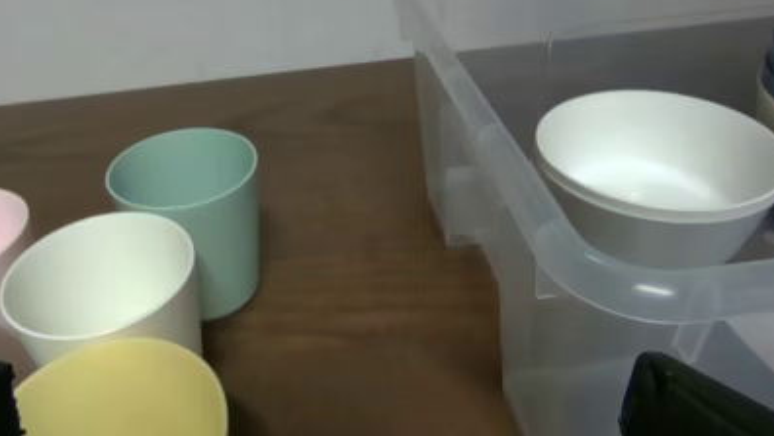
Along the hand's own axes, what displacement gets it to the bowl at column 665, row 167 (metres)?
Right: 0.201 metres, down: 0.085 metres, forward: 0.248 metres
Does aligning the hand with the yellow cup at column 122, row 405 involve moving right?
Nope
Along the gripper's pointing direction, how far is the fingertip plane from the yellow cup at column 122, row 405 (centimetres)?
9.5 centimetres
